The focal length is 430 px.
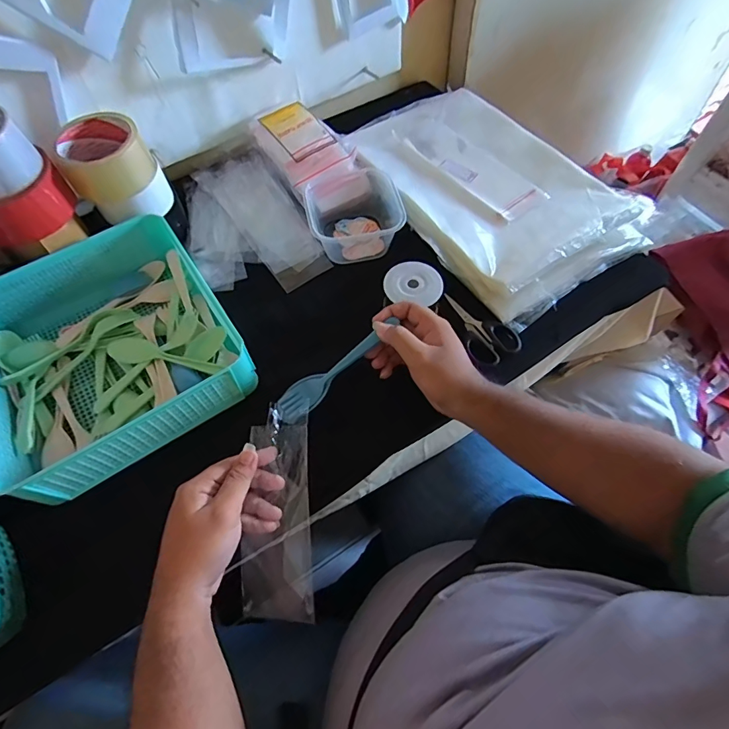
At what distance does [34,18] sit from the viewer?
0.44m

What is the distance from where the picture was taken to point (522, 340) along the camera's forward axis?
0.51m

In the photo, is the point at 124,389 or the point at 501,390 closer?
the point at 501,390

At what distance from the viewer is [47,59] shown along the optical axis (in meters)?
0.46

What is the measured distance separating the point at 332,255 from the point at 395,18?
387 mm

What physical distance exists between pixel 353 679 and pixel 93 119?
2.070ft

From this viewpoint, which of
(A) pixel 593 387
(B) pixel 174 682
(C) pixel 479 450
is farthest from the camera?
(A) pixel 593 387

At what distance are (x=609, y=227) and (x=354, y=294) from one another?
335 mm

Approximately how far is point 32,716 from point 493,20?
1.68m

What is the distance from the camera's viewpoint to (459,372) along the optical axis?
1.405ft

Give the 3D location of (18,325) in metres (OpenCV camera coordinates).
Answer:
(-0.418, -0.047, 0.525)

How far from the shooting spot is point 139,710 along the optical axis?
0.999ft

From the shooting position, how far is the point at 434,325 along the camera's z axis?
442 millimetres

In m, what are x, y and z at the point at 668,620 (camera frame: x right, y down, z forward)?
(0.167, 0.141, 0.239)

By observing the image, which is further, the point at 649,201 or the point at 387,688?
the point at 649,201

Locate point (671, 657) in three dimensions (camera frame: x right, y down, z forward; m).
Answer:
(0.153, 0.146, 0.216)

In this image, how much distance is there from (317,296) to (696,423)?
932 millimetres

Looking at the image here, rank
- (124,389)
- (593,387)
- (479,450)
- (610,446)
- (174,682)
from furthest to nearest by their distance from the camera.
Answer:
(593,387) > (479,450) > (124,389) > (610,446) > (174,682)

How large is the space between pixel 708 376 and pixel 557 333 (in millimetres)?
749

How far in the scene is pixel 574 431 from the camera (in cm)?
39.3

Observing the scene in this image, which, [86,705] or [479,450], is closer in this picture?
[86,705]

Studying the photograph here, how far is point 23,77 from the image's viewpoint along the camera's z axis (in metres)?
0.46

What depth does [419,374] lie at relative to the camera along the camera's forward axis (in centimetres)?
42.9
